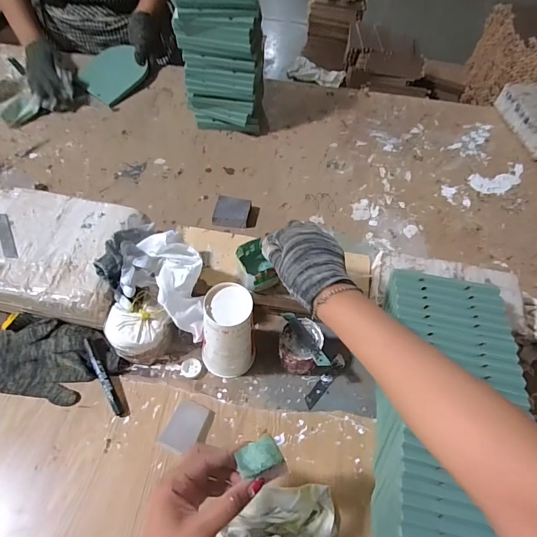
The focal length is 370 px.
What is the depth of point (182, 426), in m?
0.517
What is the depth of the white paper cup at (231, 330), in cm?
53.8
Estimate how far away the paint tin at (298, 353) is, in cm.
57.6
